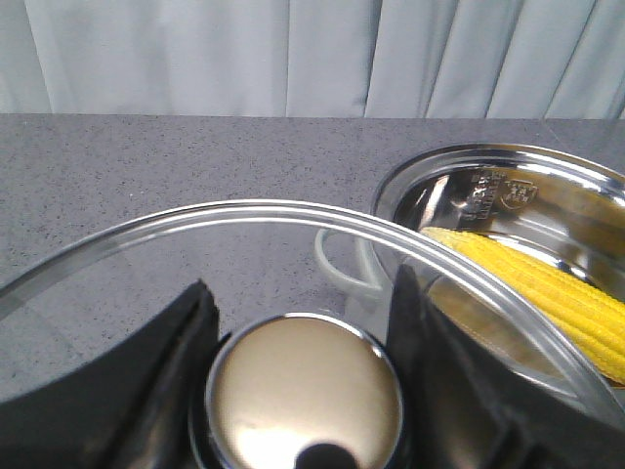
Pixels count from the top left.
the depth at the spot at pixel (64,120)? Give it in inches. Looks like 25.9 in.
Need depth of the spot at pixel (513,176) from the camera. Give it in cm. Maybe 40.8 cm.
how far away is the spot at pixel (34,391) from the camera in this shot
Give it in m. The depth is 0.071 m.
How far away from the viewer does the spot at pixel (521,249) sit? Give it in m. That's 0.430 m.
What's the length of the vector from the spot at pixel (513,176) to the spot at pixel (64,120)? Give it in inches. My estimate is 22.6 in.
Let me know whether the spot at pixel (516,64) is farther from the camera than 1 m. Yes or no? no
